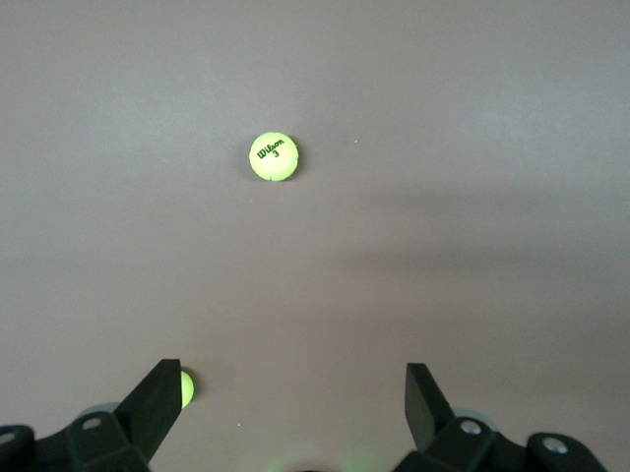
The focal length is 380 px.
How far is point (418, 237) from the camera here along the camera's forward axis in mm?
604

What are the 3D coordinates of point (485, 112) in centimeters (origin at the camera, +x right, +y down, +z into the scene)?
(24.9, -19.0, 56.4)

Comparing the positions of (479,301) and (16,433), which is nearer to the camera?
(16,433)

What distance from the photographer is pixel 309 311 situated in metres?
0.631

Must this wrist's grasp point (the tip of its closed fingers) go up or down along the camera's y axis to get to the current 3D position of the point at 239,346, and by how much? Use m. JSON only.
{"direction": "down", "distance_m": 0.118}

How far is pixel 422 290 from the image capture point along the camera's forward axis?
62.3 centimetres

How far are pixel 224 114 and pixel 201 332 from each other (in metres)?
0.356

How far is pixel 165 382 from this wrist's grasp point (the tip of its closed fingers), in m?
0.053

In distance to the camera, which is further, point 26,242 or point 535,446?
point 26,242

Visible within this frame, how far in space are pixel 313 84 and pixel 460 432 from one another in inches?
21.06

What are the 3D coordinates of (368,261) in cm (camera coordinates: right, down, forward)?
(8.1, 3.3, 61.3)

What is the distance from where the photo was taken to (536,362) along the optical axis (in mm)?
651

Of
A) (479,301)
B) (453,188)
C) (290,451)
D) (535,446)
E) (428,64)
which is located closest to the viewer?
(535,446)

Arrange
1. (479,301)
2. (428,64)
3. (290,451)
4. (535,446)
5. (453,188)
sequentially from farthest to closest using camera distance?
1. (290,451)
2. (479,301)
3. (453,188)
4. (428,64)
5. (535,446)

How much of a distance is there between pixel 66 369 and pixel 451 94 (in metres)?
0.775

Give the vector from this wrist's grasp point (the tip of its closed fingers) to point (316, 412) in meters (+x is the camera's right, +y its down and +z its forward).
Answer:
(0.007, 0.243, 0.507)

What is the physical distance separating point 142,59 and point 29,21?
162 millimetres

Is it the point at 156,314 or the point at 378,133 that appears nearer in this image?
the point at 378,133

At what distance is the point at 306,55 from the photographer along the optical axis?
54.8 cm

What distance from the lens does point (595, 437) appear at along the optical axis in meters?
0.682

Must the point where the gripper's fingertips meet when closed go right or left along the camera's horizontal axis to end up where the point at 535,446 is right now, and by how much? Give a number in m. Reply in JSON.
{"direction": "right", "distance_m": 0.065}

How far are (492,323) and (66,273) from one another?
709mm

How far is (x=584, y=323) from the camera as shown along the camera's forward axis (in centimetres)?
63.5

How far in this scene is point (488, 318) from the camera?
633mm

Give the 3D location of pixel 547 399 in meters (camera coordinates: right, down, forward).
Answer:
(0.405, 0.281, 0.666)

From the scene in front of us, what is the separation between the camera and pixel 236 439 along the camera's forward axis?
684 mm

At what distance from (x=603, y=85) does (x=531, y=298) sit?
0.339 metres
